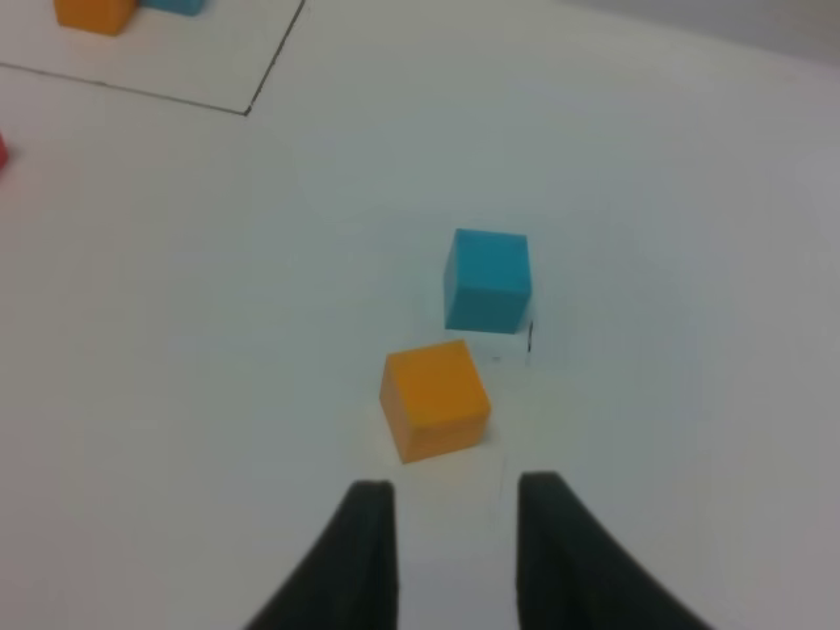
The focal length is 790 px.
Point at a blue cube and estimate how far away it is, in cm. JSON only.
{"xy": [488, 278], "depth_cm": 41.5}
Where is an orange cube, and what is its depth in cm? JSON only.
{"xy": [436, 400], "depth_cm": 36.7}
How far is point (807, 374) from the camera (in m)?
0.460
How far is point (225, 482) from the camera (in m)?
0.369
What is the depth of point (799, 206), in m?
0.553
